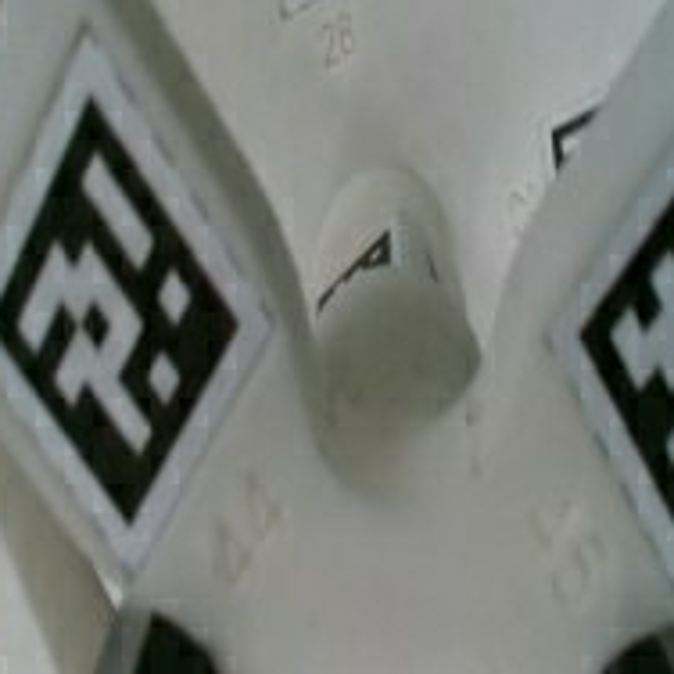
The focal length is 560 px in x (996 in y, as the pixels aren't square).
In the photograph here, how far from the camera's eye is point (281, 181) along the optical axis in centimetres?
16.6

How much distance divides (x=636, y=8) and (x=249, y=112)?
0.107 m

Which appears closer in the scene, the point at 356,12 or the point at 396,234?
the point at 396,234

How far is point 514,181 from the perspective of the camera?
0.162 meters

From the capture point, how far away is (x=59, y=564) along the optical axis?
17.4cm

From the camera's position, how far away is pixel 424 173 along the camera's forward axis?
163mm

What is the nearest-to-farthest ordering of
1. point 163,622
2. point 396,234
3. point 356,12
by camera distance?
point 163,622, point 396,234, point 356,12

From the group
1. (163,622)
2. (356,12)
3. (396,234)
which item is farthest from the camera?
(356,12)

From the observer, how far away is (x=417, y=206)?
0.154 m

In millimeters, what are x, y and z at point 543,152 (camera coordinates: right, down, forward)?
(59, -30, 160)

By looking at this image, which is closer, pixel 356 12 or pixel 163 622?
pixel 163 622

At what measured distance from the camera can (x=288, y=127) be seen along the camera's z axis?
163 mm

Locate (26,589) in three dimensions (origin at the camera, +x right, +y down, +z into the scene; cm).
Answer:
(-8.8, 4.0, 16.4)

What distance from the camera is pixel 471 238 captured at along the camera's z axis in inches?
6.54

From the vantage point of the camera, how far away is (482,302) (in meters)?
0.170

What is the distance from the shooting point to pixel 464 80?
157mm

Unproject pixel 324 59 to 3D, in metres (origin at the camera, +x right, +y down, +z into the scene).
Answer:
(-0.003, -0.044, 0.158)

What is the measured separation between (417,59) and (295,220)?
44 mm

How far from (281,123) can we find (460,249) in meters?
0.056

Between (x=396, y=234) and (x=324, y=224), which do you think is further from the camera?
(x=324, y=224)
